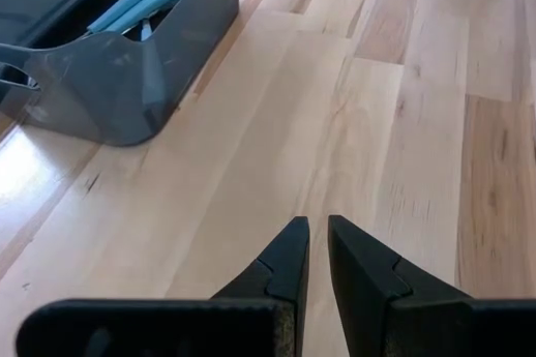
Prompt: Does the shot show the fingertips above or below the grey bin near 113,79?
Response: below

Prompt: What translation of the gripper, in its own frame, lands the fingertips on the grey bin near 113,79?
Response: left: 10.4 centimetres, then up: 4.2 centimetres, then forward: 8.4 centimetres

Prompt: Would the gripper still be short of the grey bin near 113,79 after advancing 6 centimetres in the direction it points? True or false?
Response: true

